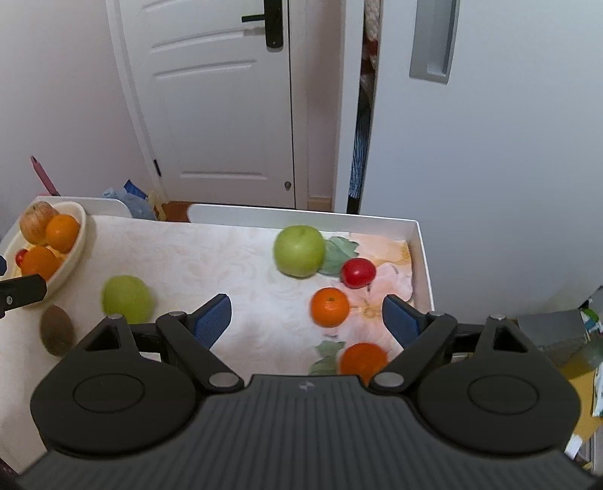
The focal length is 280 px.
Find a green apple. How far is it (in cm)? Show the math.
Location: (298, 245)
Opposite edges: (273, 251), (325, 251)
Size in the image = 325 - 273 = 52 px
Actual size: about 5.0 cm
Depth = focal length * actual size / size in the image = 280 * 5.0 / 52 = 26.9 cm
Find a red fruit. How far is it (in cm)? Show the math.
Location: (358, 271)
Opposite edges: (340, 273), (376, 273)
Size in the image = 376 - 340 = 36 px
Actual size: about 3.6 cm
Depth = focal length * actual size / size in the image = 280 * 3.6 / 36 = 28.0 cm
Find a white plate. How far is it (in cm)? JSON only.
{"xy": [66, 208], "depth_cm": 33.7}
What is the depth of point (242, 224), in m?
0.33
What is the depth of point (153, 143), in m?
1.25
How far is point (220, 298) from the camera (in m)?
0.12
